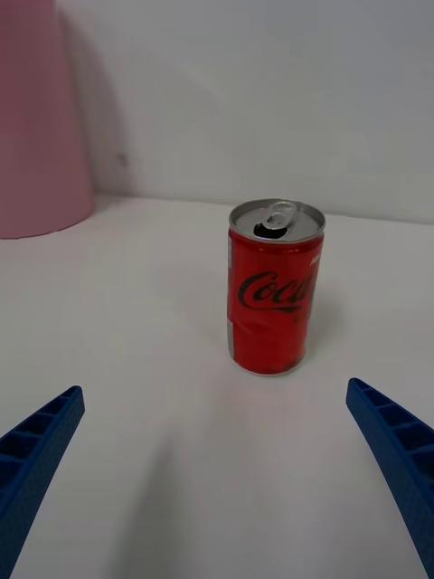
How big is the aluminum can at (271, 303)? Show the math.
Real size ≈ 11.0 cm
Endpoints: (266, 374), (279, 199)
Size in pixels = √((279 - 266)² + (374 - 199)²) = 175 px
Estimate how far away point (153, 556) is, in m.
0.15
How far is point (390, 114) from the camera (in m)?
0.36
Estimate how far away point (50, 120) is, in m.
0.36
